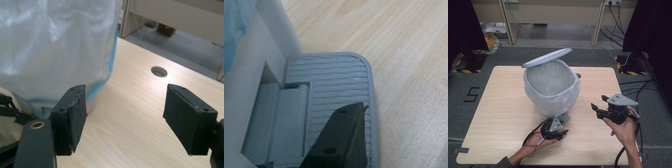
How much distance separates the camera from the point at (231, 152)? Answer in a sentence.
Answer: The estimated depth of the point at (231, 152) from the camera is 9.8 cm.
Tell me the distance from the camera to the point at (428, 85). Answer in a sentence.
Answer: The distance between the lens and the point at (428, 85) is 13.8 cm.
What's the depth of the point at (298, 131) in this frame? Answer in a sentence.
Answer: Seen from the camera, the point at (298, 131) lies at a depth of 12.4 cm.
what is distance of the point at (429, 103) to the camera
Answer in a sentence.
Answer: From the viewpoint of this photo, the point at (429, 103) is 13.2 cm away.
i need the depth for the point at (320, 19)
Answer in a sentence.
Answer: The distance from the camera to the point at (320, 19) is 19.4 cm.
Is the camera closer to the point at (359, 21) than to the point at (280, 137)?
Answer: No
